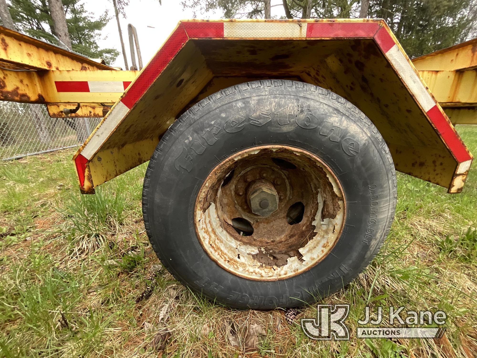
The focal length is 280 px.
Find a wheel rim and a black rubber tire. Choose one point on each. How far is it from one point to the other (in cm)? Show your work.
Wheel rim: at (270, 212), depth: about 93.2 cm
Black rubber tire: at (226, 139), depth: about 74.1 cm
Offset across the image: about 25.4 cm
Depth offset = 93.2 - 74.1 = 19.1 cm
Distance = sqrt(offset across the image^2 + depth offset^2) = sqrt(25.4^2 + 19.1^2) = 31.8 cm
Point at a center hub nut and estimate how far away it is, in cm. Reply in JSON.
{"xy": [262, 197], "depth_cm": 91.6}
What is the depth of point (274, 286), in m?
0.83
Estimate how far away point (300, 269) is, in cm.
83.8
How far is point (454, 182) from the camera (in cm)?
83.7
